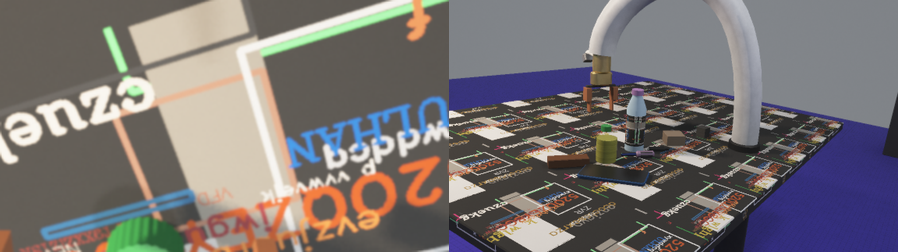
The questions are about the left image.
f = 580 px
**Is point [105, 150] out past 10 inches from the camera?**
No

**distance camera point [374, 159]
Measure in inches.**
8.3

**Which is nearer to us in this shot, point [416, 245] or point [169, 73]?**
point [169, 73]

